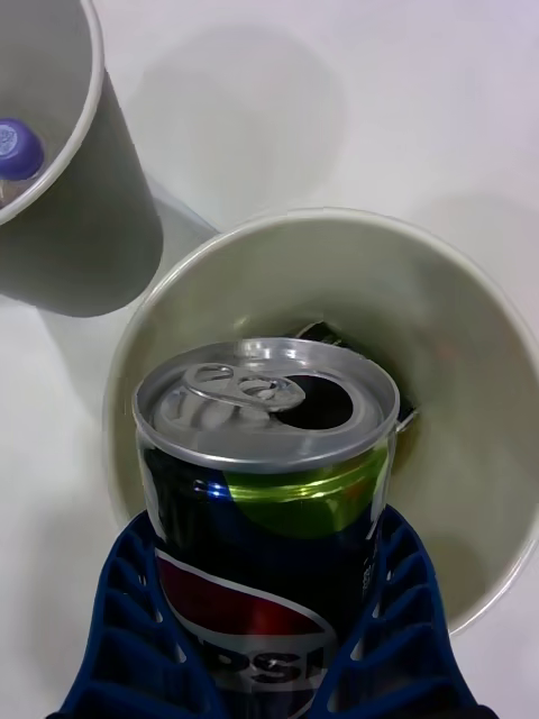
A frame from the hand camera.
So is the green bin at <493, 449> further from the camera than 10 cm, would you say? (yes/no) yes
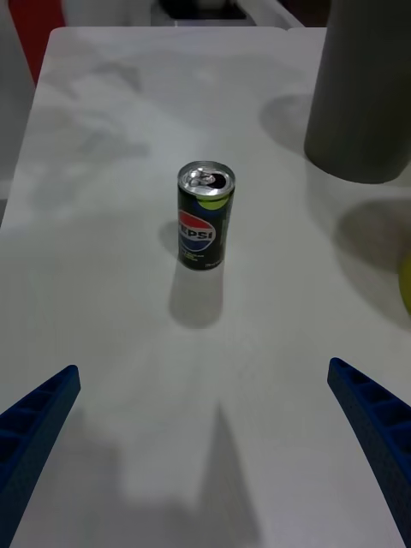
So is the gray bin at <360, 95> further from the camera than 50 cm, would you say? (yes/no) no
